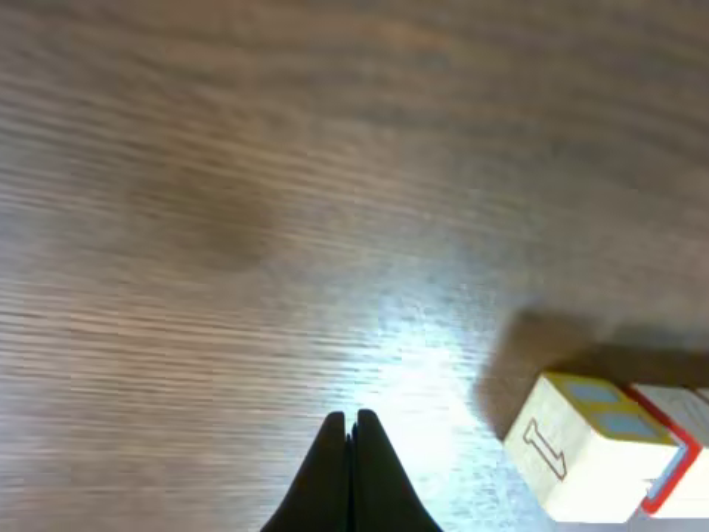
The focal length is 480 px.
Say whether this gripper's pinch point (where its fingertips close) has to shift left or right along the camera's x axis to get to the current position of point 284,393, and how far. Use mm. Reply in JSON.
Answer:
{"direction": "left", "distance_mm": 19}

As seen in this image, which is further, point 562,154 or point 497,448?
point 497,448

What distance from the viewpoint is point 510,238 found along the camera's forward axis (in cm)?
12.7

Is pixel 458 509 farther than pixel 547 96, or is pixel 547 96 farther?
pixel 458 509

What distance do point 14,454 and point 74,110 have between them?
8.7 cm

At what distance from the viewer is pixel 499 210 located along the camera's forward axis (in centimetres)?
12.2

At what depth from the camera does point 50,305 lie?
10.6 centimetres

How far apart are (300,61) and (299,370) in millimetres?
76

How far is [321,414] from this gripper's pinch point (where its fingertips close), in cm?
4.3

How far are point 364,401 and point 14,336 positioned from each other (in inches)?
3.46

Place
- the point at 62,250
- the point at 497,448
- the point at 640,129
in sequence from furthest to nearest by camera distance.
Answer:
1. the point at 497,448
2. the point at 640,129
3. the point at 62,250

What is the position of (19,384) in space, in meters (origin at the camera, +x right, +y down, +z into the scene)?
(-0.078, 0.028, 0.111)

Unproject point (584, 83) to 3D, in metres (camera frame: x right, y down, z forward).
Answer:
(0.055, -0.044, 0.114)

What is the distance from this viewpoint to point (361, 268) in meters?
0.120

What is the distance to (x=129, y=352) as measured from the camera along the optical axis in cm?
11.4

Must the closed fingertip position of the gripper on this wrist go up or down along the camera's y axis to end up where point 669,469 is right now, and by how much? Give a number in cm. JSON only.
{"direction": "down", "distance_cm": 2.7}

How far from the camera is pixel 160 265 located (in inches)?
4.24

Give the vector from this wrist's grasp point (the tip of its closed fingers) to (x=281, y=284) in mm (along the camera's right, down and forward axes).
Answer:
(-17, -29, 22)

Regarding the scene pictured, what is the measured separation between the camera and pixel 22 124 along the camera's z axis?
9.1cm

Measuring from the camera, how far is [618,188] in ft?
0.420

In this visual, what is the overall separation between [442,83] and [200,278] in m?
0.070

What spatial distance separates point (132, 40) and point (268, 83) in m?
0.026

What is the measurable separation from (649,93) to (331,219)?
0.086 m

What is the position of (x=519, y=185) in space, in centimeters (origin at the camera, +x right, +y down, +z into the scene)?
(4.2, -2.0, 12.1)

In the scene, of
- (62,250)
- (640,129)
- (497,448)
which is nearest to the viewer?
(62,250)

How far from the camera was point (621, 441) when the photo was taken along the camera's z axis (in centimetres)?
12.9

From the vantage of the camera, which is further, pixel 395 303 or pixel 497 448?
pixel 497 448
